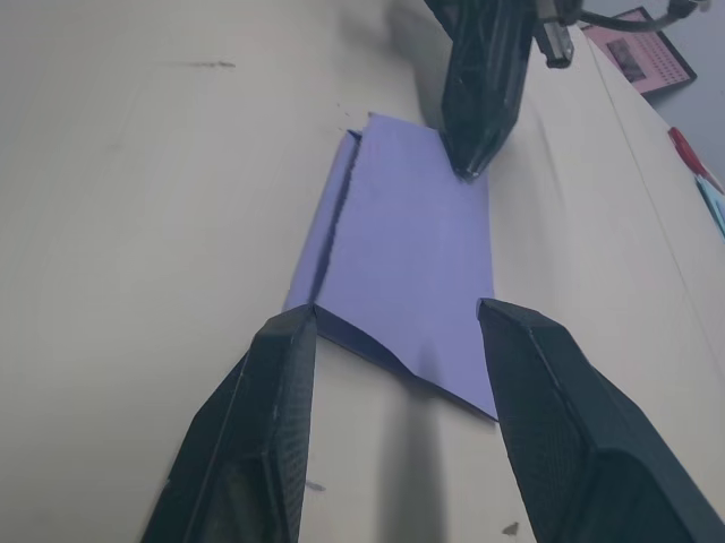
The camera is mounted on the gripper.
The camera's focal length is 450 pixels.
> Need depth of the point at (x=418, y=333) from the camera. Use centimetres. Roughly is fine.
13cm
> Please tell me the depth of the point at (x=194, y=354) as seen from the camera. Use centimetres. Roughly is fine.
9cm
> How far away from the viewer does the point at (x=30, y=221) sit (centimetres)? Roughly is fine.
9cm
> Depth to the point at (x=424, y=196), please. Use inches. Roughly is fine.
6in
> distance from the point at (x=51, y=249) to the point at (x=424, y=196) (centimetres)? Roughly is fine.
12cm
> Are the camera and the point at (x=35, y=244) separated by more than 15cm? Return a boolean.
false
